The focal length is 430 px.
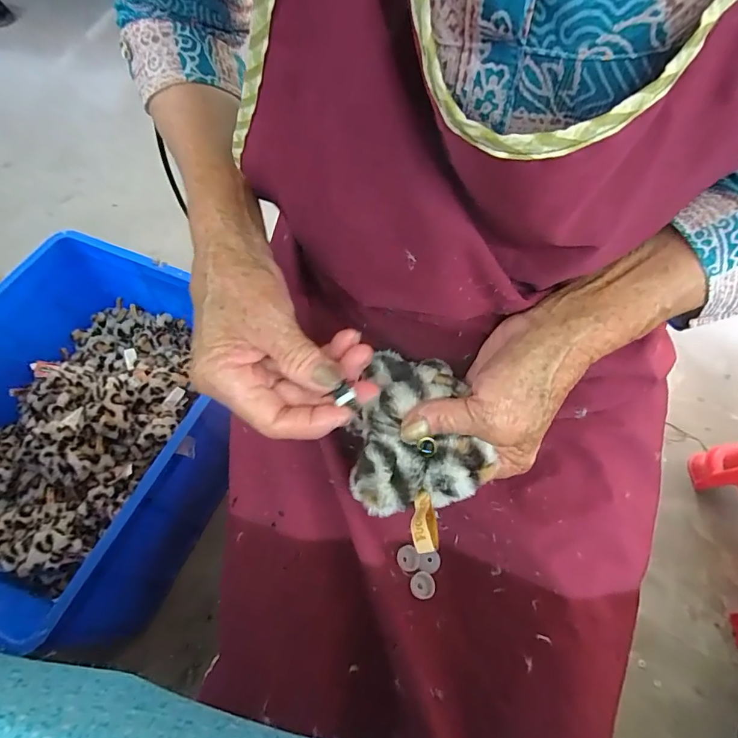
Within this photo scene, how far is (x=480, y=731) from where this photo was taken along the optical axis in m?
0.247

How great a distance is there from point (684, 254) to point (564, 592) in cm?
20.9

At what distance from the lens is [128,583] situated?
0.653 meters

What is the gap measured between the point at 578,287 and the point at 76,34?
2.020 meters

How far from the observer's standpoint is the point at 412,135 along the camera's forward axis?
0.173m

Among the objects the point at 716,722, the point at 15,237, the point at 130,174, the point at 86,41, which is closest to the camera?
the point at 716,722

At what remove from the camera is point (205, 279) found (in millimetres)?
232

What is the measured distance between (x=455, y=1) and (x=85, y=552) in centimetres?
88.5

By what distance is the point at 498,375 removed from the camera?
9.19 inches

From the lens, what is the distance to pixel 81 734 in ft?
0.428

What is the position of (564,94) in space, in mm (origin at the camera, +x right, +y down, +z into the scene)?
(75, -105, 167)

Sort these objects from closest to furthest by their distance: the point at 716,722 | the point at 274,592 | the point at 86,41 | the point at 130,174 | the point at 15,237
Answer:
the point at 274,592
the point at 716,722
the point at 15,237
the point at 130,174
the point at 86,41

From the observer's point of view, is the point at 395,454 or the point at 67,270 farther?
the point at 67,270

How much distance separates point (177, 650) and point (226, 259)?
82.1 cm

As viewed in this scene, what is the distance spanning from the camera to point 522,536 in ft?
0.931

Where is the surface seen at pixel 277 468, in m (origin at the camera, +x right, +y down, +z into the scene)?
(-0.064, 0.070, 0.306)

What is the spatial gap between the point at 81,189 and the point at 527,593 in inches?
61.51

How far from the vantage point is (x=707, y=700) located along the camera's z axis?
2.448 ft

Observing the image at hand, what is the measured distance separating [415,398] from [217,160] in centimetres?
19.2

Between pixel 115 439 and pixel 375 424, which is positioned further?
pixel 115 439

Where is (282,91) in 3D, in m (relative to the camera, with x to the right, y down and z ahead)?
(-0.039, -0.125, 0.196)

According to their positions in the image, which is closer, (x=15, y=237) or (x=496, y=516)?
(x=496, y=516)

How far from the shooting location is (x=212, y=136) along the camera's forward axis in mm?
274
